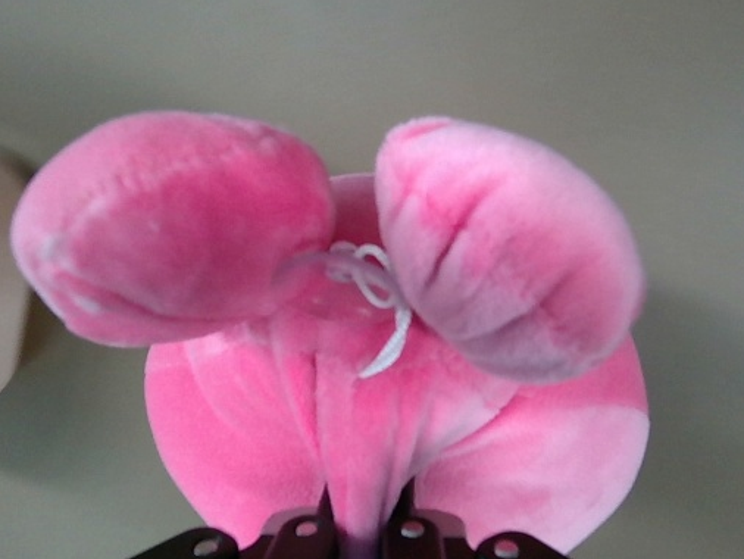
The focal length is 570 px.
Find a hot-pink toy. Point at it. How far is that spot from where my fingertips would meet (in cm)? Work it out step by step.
Where the fingertips would meet: pixel (378, 489), depth ≈ 16.4 cm
Hot-pink toy: pixel (358, 334), depth ≈ 15.1 cm
Ahead = object depth - fingertip depth = 15.1 - 16.4 = -1.3 cm
Right of the fingertips ≈ -0.4 cm
Down from the fingertips ≈ -4.6 cm
Distance = √(ahead² + right² + down²) = √((-1.3)² + (-0.4)² + (-4.6)²) = 4.8 cm
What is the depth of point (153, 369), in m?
0.175
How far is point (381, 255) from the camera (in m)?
0.146
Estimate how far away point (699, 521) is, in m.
0.412
